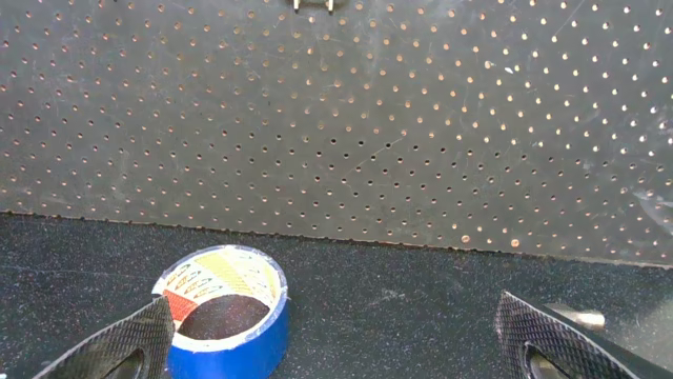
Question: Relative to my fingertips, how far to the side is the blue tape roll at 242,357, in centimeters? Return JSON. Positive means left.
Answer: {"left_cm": 5.6}

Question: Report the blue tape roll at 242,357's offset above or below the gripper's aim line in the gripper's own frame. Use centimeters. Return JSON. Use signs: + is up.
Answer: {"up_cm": -11.1}

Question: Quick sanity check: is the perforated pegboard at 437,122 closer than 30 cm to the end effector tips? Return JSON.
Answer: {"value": true}

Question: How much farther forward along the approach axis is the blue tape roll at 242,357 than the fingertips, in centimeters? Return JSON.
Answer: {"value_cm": 6.0}

